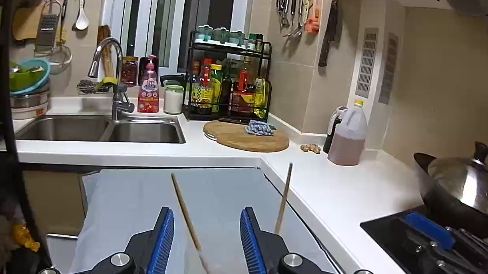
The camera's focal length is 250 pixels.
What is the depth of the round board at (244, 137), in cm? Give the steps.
Real size ~ 33.7 cm
Edge pixels: (203, 131), (288, 144)
Size in the image = sqrt((288 - 203)**2 + (144 - 131)**2) = 86 px
Depth = focal length * real size / size in the image = 250 * 33.7 / 86 = 98.0 cm
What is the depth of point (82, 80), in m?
1.000
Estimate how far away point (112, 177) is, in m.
0.663
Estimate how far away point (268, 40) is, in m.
1.183
